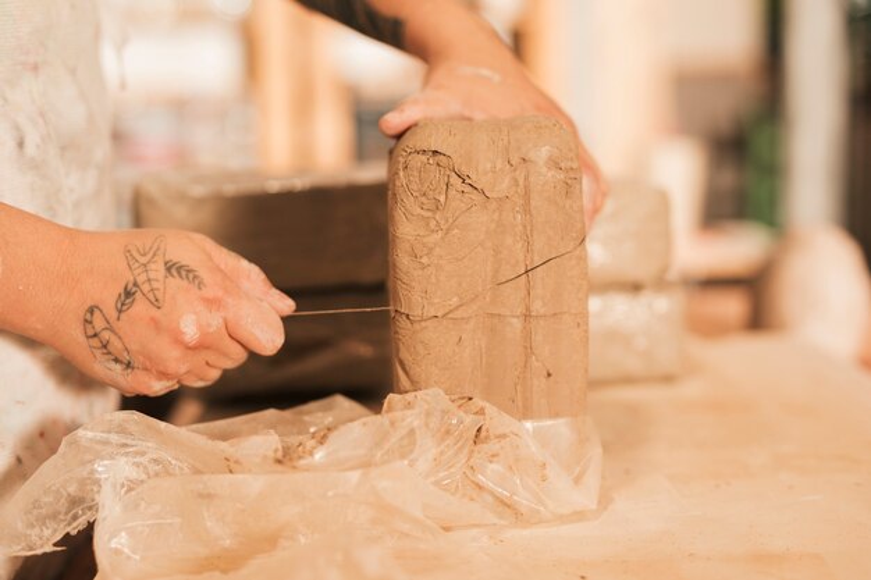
Hey, how wide's the clay block at column 490, row 263? Give it in cm. Roughly is fine. Leave out the unit.
Answer: 12
what depth is the clay block at column 490, row 263 at
Give it in cm. Roughly is fine. Leave out the unit.
Answer: 79
